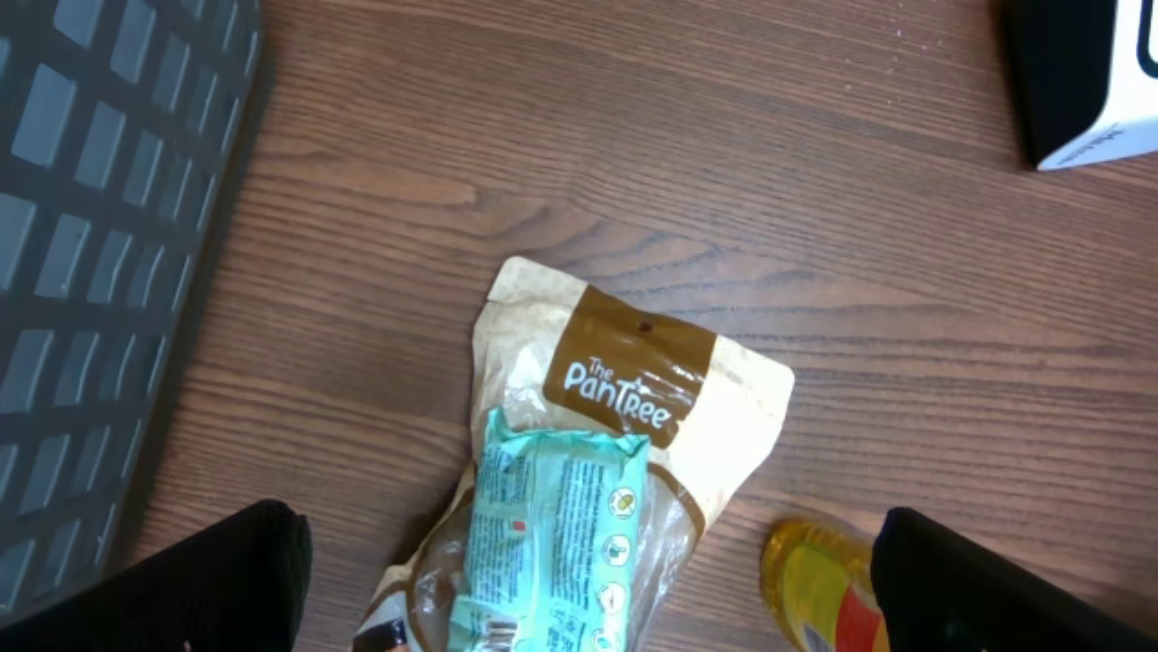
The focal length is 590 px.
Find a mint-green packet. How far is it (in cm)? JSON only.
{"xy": [552, 546], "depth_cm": 24.2}
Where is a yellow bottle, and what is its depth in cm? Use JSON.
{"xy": [824, 589], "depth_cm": 24.5}
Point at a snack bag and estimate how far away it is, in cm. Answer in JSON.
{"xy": [634, 388], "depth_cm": 26.9}
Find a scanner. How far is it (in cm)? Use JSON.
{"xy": [1086, 82], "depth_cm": 28.1}
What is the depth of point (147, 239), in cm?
21.7
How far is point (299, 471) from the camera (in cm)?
29.4
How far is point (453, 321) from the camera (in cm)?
30.4
